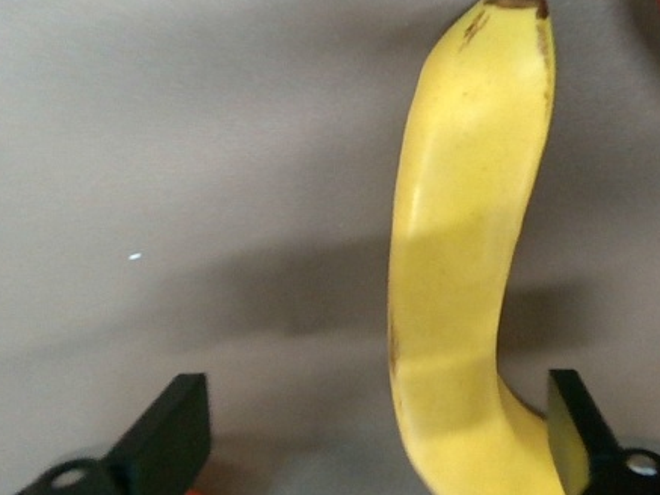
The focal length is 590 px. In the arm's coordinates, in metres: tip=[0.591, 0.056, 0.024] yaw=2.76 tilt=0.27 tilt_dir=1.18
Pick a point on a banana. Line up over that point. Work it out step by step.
Banana: at (476, 444)
Spot straight below the gripper: (382, 374)
Gap right in the picture: about 0.027 m
Gap up in the picture: about -0.024 m
Picture right, in the arm's axes = (cos(yaw), sin(yaw)) = (cos(2.76), sin(2.76)) = (-0.928, 0.372)
Picture up, in the arm's axes = (-sin(yaw), cos(yaw)) = (-0.372, -0.928)
Move = gap right * picture right + gap up * picture up = 0.027 * (-0.928, 0.372) + (-0.024) * (-0.372, -0.928) = (-0.016, 0.032) m
Target = tip + move = (0.591, 0.056) + (-0.016, 0.032) = (0.575, 0.088) m
Distance to move = sqrt((-0.016)^2 + 0.032^2) = 0.036 m
Lined up before moving (within 0.02 m)? 0.036 >= 0.02, so no
